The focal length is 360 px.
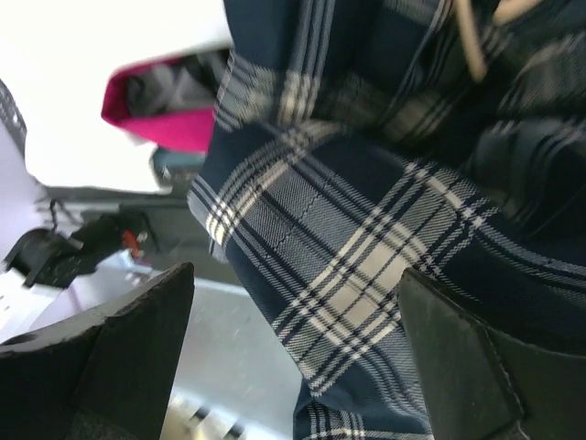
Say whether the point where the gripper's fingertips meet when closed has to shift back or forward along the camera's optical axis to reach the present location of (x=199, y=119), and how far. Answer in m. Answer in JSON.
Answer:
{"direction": "forward", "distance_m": 0.078}

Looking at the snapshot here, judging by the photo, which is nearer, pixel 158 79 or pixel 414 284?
pixel 414 284

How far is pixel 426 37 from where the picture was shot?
18.8 cm

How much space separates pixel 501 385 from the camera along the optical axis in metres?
0.07

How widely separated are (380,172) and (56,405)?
13.1 centimetres

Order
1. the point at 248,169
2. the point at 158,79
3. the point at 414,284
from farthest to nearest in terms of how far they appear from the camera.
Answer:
the point at 158,79, the point at 248,169, the point at 414,284

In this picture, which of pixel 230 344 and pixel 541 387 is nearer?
pixel 541 387

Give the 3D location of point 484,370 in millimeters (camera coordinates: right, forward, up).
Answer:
(42, 80, -33)

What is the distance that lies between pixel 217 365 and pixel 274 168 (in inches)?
23.00

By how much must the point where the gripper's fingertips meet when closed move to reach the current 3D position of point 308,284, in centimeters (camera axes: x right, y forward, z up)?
(0.7, 0.1, -0.6)

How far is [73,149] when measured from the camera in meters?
0.32

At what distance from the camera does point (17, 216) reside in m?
0.73

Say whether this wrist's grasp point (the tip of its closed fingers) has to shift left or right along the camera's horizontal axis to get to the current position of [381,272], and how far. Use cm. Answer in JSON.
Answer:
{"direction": "right", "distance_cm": 3.5}

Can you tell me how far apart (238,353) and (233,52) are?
512 mm

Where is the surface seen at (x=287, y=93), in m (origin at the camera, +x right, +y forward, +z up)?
(-0.005, 0.190, 0.069)

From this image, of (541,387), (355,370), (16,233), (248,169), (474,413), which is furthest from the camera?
(16,233)

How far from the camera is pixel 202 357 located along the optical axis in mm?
677

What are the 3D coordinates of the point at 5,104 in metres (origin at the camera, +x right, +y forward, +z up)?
(-0.500, 0.610, 0.206)

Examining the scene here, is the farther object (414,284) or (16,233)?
(16,233)

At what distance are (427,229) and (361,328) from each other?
4.7 centimetres

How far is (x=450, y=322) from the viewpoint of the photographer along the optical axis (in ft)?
0.32

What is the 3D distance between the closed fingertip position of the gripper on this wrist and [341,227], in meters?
0.03

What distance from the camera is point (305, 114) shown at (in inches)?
7.88

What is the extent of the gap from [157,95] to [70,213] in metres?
0.56

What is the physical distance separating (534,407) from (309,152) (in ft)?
0.42

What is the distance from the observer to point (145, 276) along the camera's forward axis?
25.11 inches

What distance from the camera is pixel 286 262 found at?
0.16 meters
